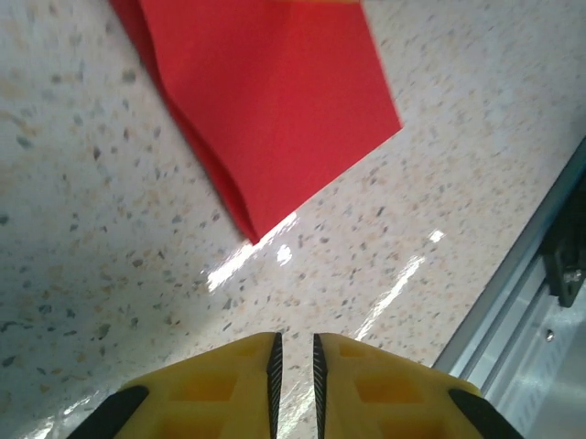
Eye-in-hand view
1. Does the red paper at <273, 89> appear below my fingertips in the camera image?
No.
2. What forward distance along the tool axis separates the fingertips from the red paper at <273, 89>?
0.06 meters.
